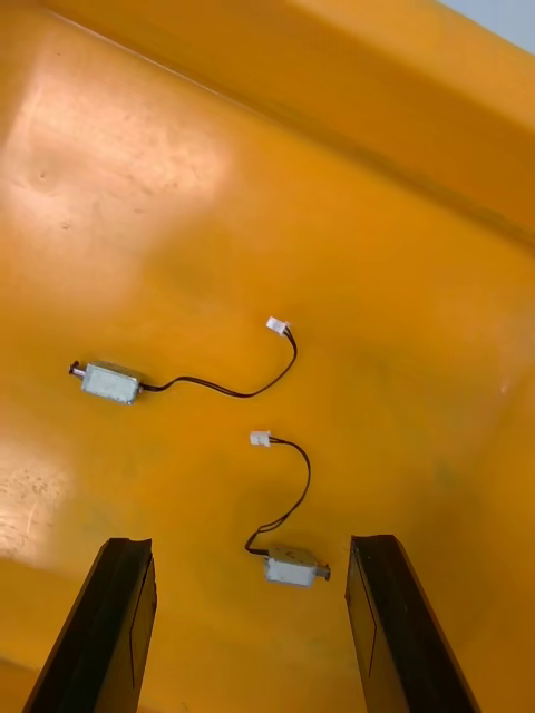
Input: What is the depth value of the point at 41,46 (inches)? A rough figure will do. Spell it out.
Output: Six inches
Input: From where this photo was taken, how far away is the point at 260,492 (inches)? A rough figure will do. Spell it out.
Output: Eight inches
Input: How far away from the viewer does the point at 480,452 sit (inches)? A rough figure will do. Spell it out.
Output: Eight inches
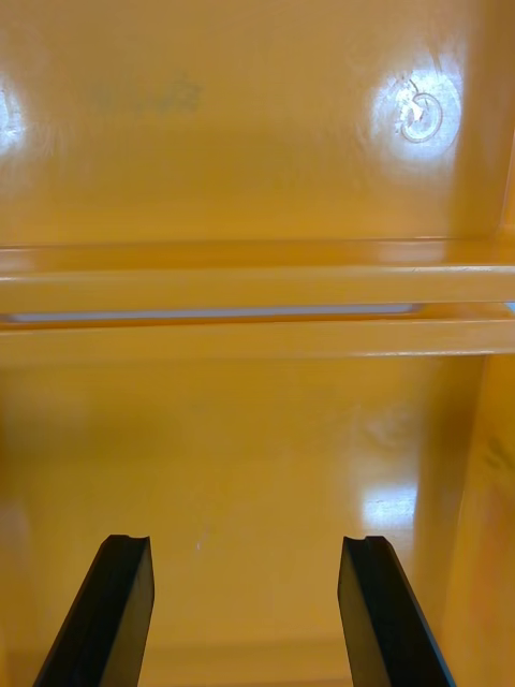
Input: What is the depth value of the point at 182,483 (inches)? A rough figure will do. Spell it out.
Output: Ten inches
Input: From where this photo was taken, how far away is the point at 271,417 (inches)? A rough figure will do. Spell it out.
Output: Nine inches
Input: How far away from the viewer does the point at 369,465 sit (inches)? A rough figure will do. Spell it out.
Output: Ten inches
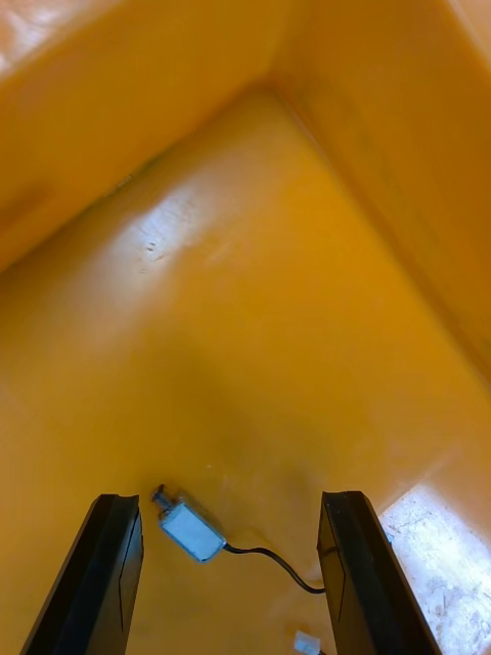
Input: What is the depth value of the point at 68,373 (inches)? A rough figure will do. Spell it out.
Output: Five inches
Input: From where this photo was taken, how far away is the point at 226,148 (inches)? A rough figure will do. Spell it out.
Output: Six inches
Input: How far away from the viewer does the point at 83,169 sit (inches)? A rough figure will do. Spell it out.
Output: Five inches
